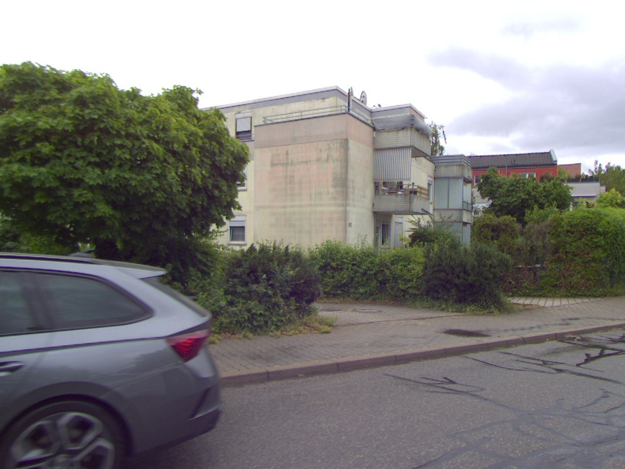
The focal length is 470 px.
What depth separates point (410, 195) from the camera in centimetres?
2098

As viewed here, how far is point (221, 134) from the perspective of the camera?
8.43m

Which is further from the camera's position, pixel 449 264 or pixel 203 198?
pixel 449 264

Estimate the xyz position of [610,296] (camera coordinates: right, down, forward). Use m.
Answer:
(9.59, 1.91, 15.10)

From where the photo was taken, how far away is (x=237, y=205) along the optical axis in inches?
366

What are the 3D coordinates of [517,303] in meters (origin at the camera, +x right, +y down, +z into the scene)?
(5.51, 1.79, 12.60)

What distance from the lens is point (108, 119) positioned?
680 centimetres

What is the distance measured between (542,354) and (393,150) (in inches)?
401

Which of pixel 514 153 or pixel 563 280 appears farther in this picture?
pixel 514 153

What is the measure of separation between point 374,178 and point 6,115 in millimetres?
16765

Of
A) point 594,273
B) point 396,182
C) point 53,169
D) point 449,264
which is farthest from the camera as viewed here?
point 396,182

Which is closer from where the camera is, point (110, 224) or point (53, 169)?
point (53, 169)

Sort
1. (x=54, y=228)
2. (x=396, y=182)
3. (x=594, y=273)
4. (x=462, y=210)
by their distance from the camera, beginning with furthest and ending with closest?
1. (x=462, y=210)
2. (x=396, y=182)
3. (x=594, y=273)
4. (x=54, y=228)

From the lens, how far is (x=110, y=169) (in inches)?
264

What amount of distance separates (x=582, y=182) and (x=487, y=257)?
37786 millimetres

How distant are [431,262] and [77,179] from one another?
855 centimetres

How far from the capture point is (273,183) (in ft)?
68.9

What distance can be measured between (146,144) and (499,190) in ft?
98.4

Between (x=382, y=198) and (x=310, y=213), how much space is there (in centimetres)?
363

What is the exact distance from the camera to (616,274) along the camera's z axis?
57.2 feet

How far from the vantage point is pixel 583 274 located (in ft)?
51.5

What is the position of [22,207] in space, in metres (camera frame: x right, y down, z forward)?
(-3.99, -0.35, 6.47)

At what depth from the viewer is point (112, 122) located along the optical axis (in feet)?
22.5
